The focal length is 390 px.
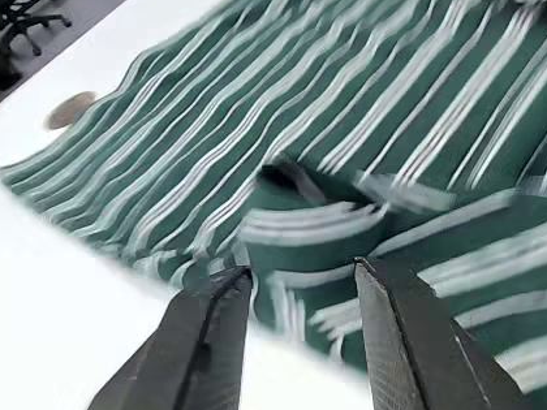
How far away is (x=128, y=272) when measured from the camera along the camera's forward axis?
0.229 m

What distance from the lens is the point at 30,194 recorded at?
31.7 centimetres

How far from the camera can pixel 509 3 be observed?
26.2cm

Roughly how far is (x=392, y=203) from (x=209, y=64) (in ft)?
0.765

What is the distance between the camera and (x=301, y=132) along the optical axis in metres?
0.251

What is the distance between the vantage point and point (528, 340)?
0.127 m

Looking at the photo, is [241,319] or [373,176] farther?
[373,176]

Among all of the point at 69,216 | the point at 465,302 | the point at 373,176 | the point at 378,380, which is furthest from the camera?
the point at 69,216

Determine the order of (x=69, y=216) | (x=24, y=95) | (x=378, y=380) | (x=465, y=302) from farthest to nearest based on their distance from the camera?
(x=24, y=95)
(x=69, y=216)
(x=465, y=302)
(x=378, y=380)

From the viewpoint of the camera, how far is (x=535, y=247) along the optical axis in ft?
0.473

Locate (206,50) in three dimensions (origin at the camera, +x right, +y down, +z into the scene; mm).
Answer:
(-59, -133, 367)

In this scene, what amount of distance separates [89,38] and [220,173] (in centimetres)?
33.9

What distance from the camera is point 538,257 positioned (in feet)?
0.465

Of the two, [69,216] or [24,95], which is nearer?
[69,216]

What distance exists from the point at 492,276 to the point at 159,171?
21.4 centimetres

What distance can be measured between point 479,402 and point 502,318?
0.097m

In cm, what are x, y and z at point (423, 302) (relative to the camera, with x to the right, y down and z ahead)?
(2.8, 1.8, 7.1)

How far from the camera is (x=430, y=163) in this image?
195 millimetres

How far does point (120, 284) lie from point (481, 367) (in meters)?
0.208

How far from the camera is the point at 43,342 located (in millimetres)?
217

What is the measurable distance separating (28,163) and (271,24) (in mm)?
242

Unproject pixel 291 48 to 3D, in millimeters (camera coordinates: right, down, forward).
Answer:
(14, -119, 325)

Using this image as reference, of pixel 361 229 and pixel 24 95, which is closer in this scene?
pixel 361 229
